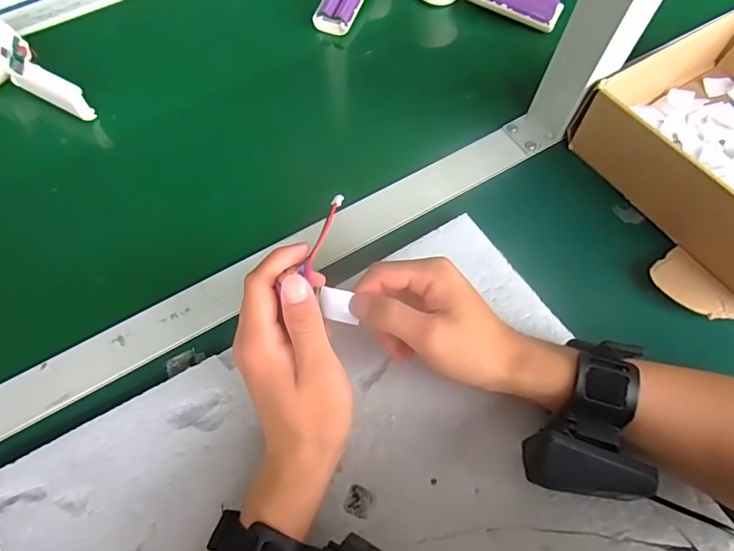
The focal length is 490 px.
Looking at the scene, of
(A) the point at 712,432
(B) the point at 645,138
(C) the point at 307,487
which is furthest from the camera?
(B) the point at 645,138

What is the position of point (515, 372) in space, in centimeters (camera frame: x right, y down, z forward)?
(8.9, 5.8, 31.3)

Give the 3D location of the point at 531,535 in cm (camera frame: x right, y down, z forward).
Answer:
(10.0, 15.9, 32.7)

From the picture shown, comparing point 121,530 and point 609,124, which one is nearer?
point 121,530

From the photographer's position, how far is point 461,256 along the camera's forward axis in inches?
15.87

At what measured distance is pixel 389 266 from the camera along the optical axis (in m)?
0.318

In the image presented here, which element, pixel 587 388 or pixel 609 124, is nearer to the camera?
pixel 587 388

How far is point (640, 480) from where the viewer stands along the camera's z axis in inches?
12.42

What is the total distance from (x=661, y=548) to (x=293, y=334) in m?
0.263

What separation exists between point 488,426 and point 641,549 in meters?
0.109

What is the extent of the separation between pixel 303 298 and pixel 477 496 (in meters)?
0.179

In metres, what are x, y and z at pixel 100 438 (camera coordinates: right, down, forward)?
(-0.185, 0.112, 0.334)

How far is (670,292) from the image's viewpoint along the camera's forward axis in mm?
396

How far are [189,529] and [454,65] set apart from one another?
540mm

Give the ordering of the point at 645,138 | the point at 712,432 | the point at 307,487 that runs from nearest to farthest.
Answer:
1. the point at 307,487
2. the point at 712,432
3. the point at 645,138

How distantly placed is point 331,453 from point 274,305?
9.0cm

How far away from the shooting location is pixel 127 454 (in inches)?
13.05

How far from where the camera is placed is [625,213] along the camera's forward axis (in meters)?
0.439

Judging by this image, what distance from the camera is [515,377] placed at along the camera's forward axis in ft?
1.026

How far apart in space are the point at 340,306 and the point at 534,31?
0.409 metres

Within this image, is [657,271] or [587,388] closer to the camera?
[587,388]

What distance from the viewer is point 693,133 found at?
460mm

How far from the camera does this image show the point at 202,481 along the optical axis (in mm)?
326
